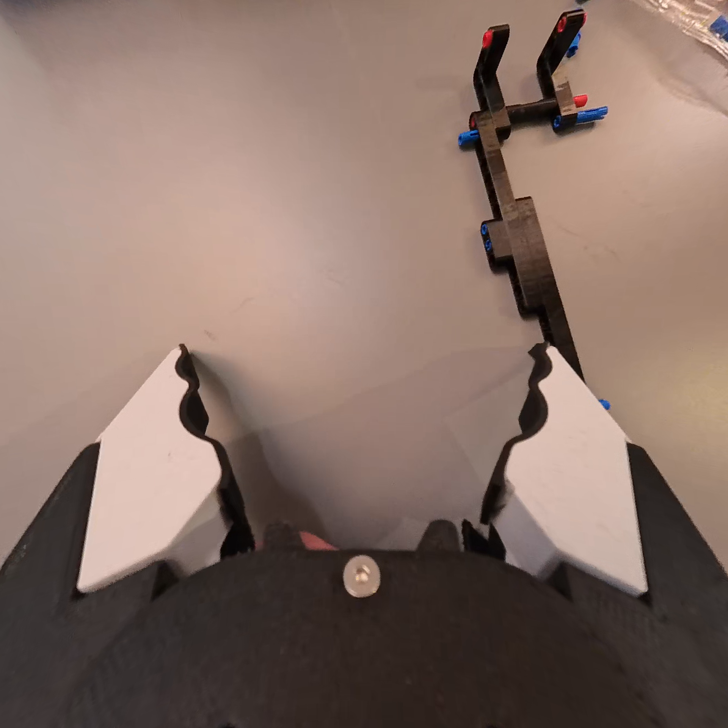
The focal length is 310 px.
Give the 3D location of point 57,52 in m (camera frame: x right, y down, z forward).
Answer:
(-0.163, -0.166, 0.162)

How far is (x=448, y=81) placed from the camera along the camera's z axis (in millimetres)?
158

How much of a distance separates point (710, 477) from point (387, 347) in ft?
0.485

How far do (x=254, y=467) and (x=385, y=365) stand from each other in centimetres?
7.3

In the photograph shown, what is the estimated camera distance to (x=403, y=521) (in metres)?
0.130

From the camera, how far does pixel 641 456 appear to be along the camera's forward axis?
0.242 feet

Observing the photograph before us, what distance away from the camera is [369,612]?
4.5 cm

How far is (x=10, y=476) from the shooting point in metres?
0.133

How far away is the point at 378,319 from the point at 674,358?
0.134m

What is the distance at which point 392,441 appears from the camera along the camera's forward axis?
0.440ft

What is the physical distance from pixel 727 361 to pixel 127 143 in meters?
0.304

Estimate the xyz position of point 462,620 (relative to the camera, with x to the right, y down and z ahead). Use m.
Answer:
(0.014, 0.037, 0.044)

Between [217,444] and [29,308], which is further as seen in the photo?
[29,308]

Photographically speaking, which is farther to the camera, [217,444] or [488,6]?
[488,6]

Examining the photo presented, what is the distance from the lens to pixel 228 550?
127 millimetres

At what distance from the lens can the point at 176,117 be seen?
15.7 centimetres

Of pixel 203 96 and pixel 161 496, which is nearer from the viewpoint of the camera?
pixel 161 496

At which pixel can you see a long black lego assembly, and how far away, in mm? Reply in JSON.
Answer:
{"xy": [520, 244], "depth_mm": 138}
